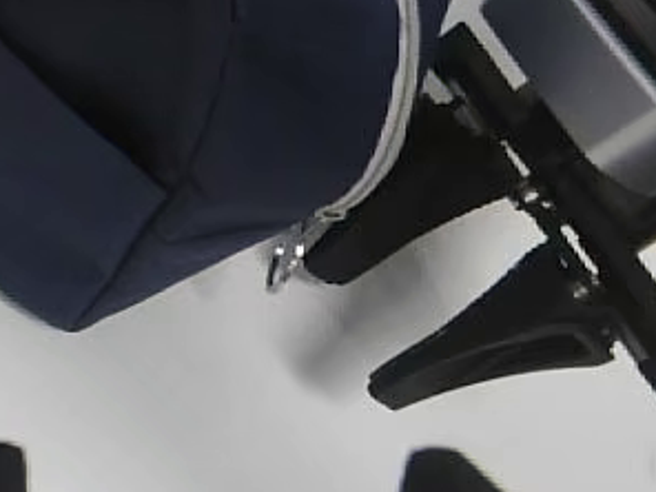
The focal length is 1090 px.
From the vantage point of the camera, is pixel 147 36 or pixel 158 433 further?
pixel 158 433

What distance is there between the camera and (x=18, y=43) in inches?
11.00

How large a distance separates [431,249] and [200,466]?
127mm

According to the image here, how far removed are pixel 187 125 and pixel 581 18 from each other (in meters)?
0.096

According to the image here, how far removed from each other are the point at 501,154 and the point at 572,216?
0.031 m

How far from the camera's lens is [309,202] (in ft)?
0.919

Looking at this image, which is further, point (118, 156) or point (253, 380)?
point (253, 380)

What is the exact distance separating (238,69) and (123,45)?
0.035m

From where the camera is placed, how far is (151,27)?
242 mm

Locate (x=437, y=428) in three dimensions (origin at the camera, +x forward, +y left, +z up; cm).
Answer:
(42.3, -4.1, -7.0)

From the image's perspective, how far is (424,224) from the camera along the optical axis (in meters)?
0.355

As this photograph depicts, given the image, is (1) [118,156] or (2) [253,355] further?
(2) [253,355]

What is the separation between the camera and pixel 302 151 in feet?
0.848

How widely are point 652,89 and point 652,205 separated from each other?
0.124 ft

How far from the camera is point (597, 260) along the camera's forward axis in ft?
0.982

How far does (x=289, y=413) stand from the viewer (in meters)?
0.406

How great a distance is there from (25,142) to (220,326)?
0.133 metres

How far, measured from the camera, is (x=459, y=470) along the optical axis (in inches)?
4.45

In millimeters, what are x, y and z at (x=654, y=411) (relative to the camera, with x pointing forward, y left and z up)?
(451, -128, -66)

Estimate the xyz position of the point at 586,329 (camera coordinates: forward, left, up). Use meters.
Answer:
(0.304, -0.069, -0.023)

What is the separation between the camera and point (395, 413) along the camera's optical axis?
1.374ft
